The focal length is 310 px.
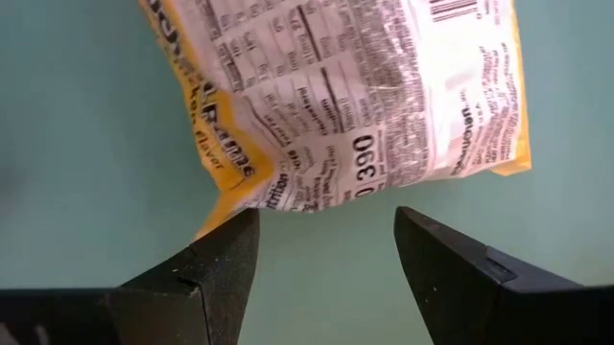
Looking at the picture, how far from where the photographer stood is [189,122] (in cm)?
11.1

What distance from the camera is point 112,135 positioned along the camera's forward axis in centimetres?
10.8

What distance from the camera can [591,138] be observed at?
0.459ft

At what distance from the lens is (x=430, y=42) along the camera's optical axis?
0.078 metres

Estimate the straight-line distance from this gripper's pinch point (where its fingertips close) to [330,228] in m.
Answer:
0.017

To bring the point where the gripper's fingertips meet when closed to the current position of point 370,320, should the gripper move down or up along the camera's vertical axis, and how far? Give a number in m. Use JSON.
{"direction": "down", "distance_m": 0.046}

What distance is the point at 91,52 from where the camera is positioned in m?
0.103

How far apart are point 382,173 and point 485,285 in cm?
3.3

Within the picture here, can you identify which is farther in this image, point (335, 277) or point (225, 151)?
point (335, 277)

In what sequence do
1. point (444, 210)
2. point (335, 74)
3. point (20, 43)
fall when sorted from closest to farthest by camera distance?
point (335, 74) → point (20, 43) → point (444, 210)

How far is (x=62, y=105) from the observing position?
10.4cm

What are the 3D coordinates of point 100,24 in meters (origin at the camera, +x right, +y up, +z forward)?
(-0.068, 0.050, 0.103)

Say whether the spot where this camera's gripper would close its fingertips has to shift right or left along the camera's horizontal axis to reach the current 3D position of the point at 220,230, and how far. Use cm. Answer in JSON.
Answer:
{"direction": "left", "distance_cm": 3.3}

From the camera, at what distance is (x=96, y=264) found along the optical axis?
4.48 inches

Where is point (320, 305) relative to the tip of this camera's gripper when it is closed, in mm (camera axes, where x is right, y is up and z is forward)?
(-4, -37, 21)

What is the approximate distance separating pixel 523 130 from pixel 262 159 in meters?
0.086

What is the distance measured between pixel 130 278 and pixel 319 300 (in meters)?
0.074

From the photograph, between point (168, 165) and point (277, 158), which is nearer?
point (277, 158)

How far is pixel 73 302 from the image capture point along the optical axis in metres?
0.033

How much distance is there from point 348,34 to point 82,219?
0.109 m

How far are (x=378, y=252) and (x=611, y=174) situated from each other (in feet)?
0.387

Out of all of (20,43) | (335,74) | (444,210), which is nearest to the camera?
(335,74)

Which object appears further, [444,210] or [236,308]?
[444,210]

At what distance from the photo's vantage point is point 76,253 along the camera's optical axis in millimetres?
112

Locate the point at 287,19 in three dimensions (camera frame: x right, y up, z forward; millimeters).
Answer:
(-4, 37, 74)

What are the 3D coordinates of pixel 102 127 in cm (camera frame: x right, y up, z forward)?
(-7.0, 1.6, 10.7)

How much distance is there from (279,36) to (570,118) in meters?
0.138
